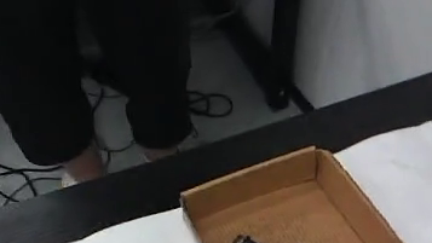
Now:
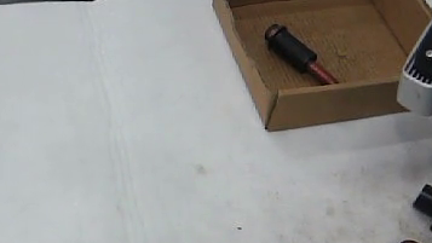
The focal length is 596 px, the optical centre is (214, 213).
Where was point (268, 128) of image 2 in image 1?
out of view
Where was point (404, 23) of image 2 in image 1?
[351, 209]
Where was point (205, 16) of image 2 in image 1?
[179, 232]
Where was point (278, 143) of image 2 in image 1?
out of view
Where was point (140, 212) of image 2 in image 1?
out of view
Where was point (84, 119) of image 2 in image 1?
out of view
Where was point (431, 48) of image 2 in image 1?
moved
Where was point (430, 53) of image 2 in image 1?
moved
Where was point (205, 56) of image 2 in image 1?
out of view
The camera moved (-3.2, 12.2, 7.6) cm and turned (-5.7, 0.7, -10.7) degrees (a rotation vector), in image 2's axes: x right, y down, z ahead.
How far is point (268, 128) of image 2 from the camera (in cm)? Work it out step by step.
Same point in image 1: out of view, so can't triangulate
Depth ≈ 44.4 cm
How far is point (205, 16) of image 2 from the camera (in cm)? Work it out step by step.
Same point in image 1: (179, 232)
Lens distortion: small
Corrected for the turn = (179, 232) rotated by (5.7, -0.7, 10.7) degrees = (174, 165)
Disparity in y = 165 - 16 = 149 px
Pixels from centre = 165 - 213 = -48 px
Depth = (focal length * move down - pixels from centre * move ahead) / disparity = (596 * 12.2 - (-48) * 7.6) / 149 = (7271.2 - (-364.8)) / 149 = 7636 / 149 = 51.2 cm
